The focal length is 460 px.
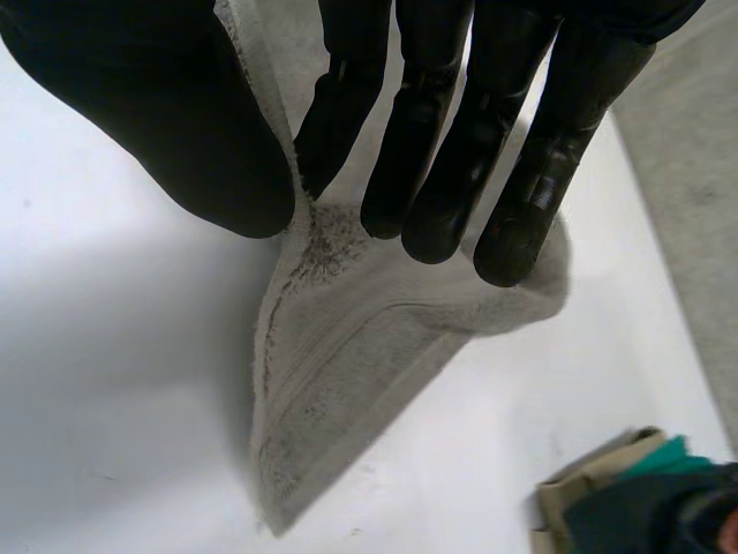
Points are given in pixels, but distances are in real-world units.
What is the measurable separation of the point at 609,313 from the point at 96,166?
1.642 feet

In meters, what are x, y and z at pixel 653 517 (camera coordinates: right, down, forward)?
(0.176, 0.149, 0.275)

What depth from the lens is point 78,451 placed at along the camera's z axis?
194mm

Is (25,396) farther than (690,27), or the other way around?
(690,27)

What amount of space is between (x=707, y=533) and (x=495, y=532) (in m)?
0.125

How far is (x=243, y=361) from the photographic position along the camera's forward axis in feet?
0.811

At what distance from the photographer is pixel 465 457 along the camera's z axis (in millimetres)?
321

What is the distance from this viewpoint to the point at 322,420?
0.809 ft

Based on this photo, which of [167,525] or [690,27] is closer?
[167,525]

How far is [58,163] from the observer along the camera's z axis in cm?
21.9

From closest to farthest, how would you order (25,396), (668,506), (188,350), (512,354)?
1. (25,396)
2. (188,350)
3. (668,506)
4. (512,354)

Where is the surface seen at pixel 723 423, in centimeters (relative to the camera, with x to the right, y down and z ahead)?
(49.0, 20.4, 61.4)

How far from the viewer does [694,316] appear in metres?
0.628

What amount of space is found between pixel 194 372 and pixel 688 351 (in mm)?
658

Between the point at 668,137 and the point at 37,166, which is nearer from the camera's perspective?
the point at 37,166

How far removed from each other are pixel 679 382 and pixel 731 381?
102 millimetres

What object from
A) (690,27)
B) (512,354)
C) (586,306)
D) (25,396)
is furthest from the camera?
(690,27)

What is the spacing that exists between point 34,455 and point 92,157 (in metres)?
0.141

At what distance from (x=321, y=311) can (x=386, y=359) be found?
5.2 centimetres

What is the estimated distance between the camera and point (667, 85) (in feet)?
2.045

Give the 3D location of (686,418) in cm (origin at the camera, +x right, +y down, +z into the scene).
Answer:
(39.3, 17.7, 55.0)

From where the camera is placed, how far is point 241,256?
263mm

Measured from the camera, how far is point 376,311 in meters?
0.285
